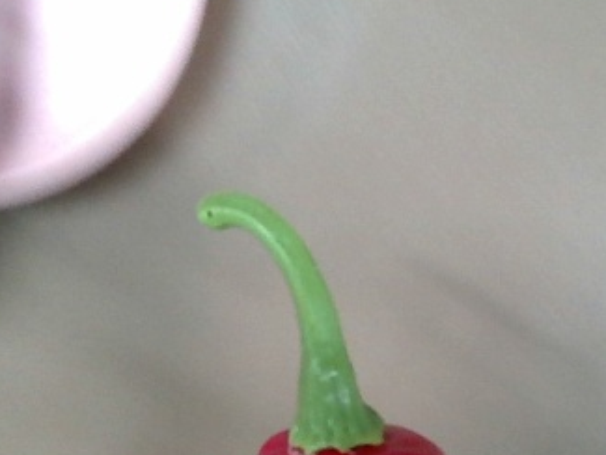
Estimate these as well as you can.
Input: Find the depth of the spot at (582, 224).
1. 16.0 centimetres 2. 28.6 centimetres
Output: 2
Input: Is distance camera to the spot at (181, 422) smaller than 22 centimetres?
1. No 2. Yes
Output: 1
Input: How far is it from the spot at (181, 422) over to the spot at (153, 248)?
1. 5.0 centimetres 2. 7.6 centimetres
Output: 2
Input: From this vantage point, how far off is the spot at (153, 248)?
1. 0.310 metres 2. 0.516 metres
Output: 1
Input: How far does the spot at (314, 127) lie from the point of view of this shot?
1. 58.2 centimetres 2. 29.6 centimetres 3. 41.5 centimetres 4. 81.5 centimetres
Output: 2
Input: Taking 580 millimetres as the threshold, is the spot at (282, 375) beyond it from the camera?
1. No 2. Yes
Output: 1
